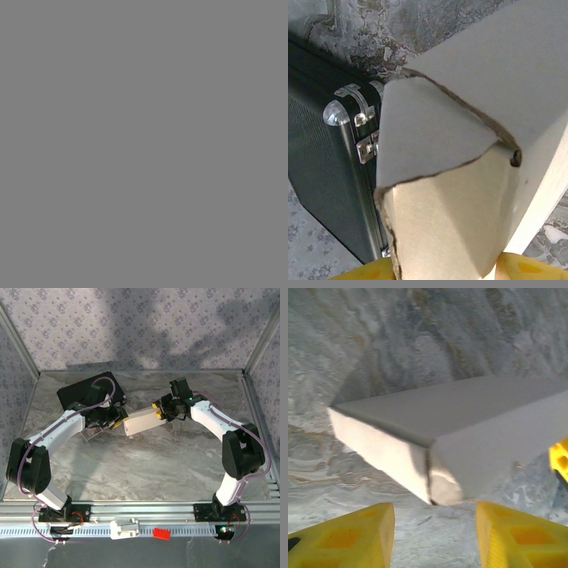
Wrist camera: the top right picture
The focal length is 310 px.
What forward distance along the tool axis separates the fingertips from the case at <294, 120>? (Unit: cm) 23.0
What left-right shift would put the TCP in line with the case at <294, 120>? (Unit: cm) left by 15.5
